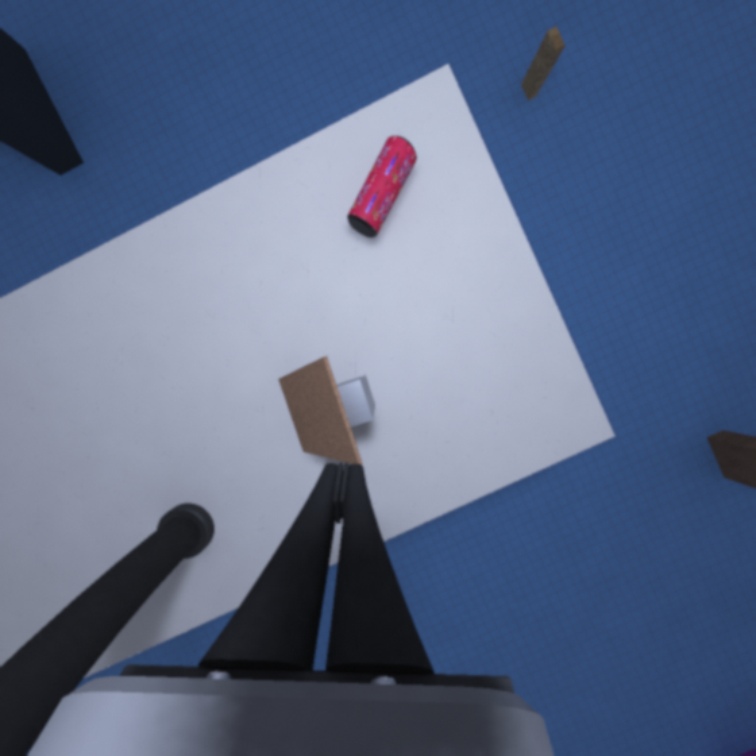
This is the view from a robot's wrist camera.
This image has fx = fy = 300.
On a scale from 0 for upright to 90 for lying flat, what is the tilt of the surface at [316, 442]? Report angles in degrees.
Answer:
35
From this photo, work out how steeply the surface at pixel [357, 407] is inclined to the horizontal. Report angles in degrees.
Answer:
0
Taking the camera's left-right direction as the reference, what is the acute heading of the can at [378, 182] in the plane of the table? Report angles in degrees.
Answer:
61
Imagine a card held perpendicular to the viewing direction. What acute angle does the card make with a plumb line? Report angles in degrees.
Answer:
86
